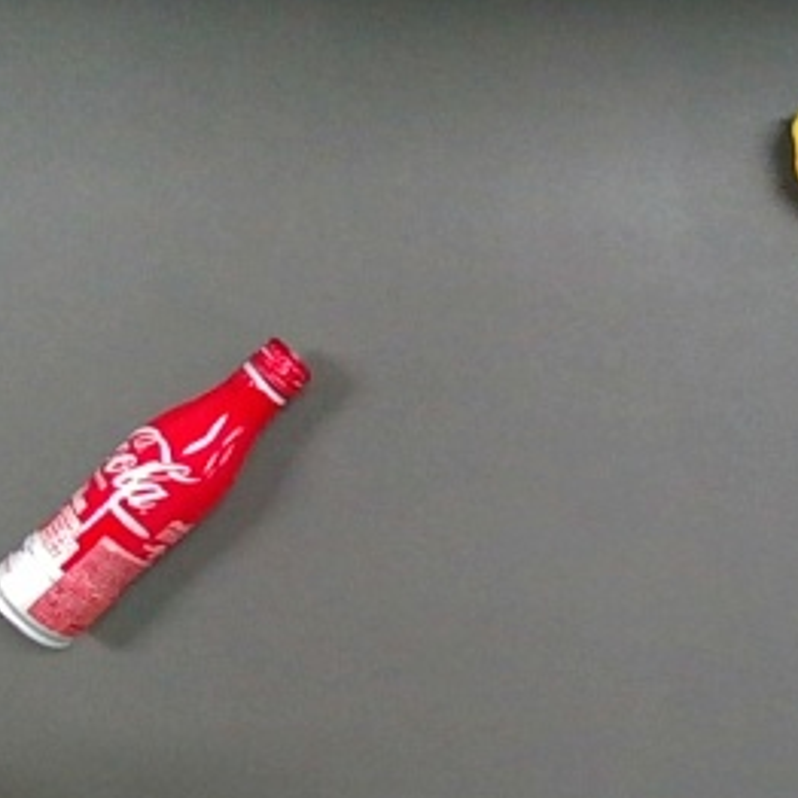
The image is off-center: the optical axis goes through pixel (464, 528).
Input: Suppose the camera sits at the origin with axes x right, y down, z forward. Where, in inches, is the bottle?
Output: -5.4, -1.0, 21.7
